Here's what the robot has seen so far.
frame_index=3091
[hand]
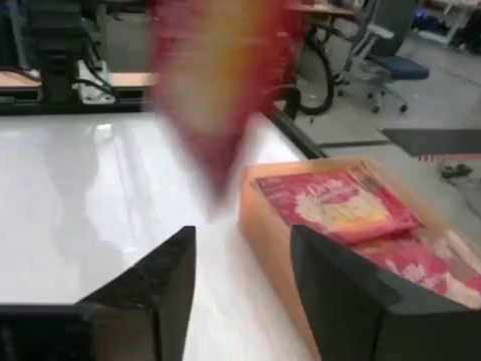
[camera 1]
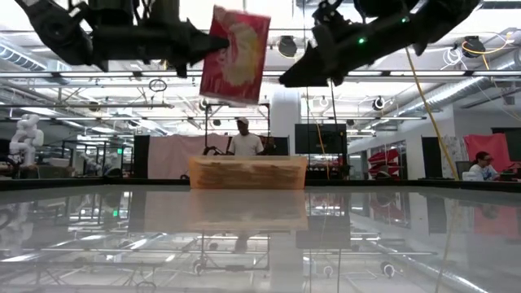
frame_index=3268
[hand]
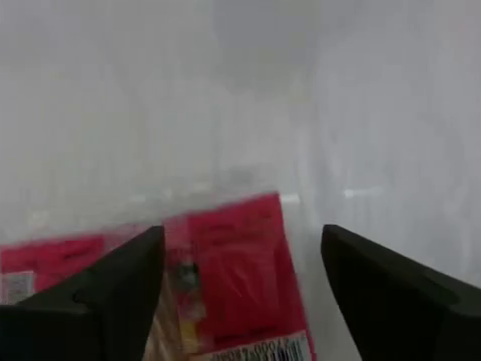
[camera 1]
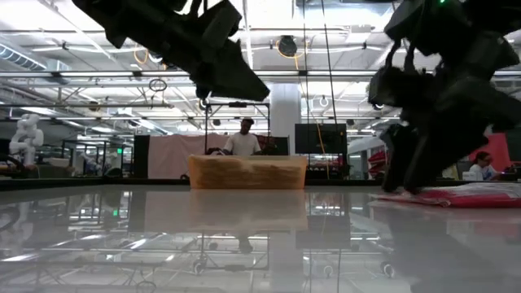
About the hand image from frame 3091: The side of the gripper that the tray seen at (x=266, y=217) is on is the right.
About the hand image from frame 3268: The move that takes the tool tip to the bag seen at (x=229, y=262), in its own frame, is 0.4 centimeters left, 1.0 centimeters down and 0.0 centimeters forward.
